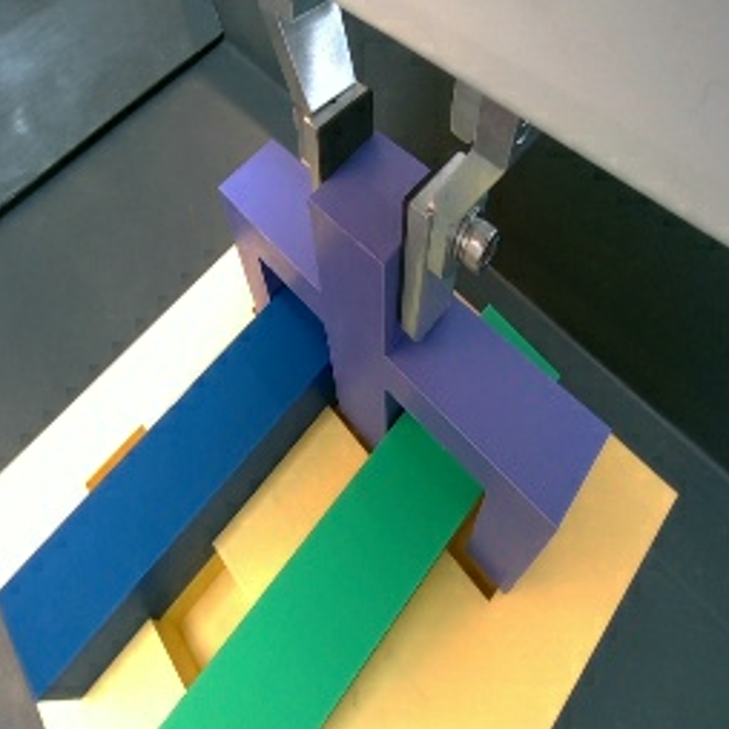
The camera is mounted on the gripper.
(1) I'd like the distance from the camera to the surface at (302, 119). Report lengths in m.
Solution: roughly 0.130m
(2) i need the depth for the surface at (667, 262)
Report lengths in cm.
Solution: roughly 21.2cm
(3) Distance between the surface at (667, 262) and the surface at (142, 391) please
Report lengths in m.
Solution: roughly 0.261m
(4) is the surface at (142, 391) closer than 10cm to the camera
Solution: no
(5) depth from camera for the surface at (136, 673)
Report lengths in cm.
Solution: roughly 17.6cm
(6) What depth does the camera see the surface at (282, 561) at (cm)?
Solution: roughly 18.8cm
